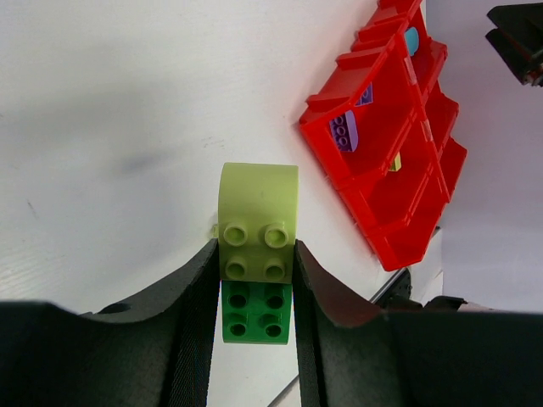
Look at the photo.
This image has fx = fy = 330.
1. From this vantage point, how far off is the red tray at (x=399, y=174)?
1. 22.9 inches
2. 14.8 inches
1.
2. What is the Euclidean distance between the red tray at (x=399, y=174) and the pale green brick at (x=258, y=219)?
1. 80.6 inches
2. 20.2 inches
3. 40.4 inches
4. 10.1 inches
2.
3. I'd like to know the distance between the spot at pixel (x=247, y=373) and the spot at pixel (x=121, y=102).
1. 4.2 inches
2. 6.3 inches
3. 14.2 inches
4. 9.4 inches
3.
4. Quick one: the spot at pixel (x=92, y=160) nearer the lens than the pale green brick at (x=258, y=219)?
1. Yes
2. No
2.
5. the spot at pixel (x=503, y=117) further than 40 inches from cam
1. Yes
2. No
2.
6. For this image, determine the depth of the spot at pixel (x=472, y=376).
1. 2.3 inches
2. 4.5 inches
3. 1.2 inches
4. 8.7 inches
3.
7. Given the spot at pixel (x=247, y=373) and the spot at pixel (x=69, y=118), return the one farther from the camera.
1. the spot at pixel (x=247, y=373)
2. the spot at pixel (x=69, y=118)
1.
8. How far is the spot at pixel (x=463, y=214) from me, looking through this camera?
1. 20.4 inches
2. 30.7 inches
2.
